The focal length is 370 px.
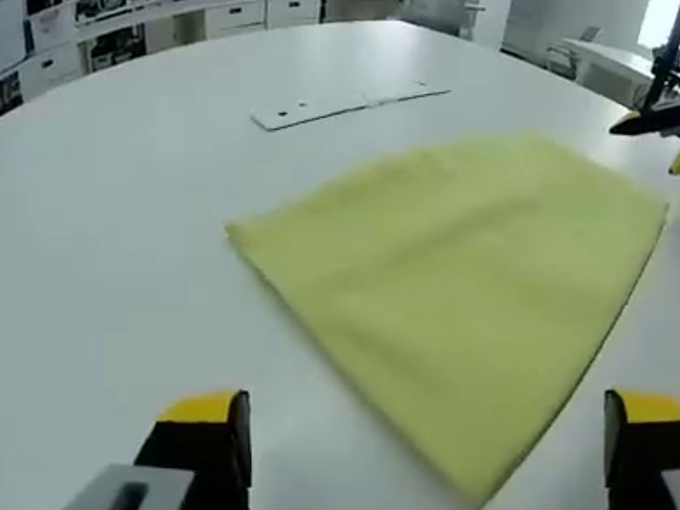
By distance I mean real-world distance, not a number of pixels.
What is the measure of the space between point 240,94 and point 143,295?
1.103 feet

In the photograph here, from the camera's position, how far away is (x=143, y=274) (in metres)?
0.220

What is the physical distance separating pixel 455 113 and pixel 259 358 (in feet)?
1.250

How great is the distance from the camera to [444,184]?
0.288m

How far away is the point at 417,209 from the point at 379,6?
287.5 cm

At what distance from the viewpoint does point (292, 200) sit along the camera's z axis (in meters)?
0.277

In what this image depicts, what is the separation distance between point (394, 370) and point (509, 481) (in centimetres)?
7.8

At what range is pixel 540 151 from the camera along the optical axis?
1.143ft

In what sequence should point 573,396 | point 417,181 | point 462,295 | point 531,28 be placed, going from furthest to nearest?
point 531,28 → point 417,181 → point 462,295 → point 573,396

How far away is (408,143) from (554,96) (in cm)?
40.6

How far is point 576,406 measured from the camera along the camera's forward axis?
0.493ft

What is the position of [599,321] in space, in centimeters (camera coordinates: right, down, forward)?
(16.1, 4.5, 18.6)

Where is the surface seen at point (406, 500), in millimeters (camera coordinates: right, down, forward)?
(22, 104, 128)

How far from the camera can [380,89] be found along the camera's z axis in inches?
18.38

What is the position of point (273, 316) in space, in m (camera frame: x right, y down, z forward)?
(-0.038, 0.034, 0.200)

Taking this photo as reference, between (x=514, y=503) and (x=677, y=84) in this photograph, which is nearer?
(x=514, y=503)

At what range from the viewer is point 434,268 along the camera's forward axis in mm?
222

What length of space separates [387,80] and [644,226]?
1.329 feet

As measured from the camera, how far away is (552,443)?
0.138 meters

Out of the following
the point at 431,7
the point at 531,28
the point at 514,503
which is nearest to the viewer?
the point at 514,503

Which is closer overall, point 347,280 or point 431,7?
point 347,280

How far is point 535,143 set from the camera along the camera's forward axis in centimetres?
36.6

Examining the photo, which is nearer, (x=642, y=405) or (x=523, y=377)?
(x=642, y=405)
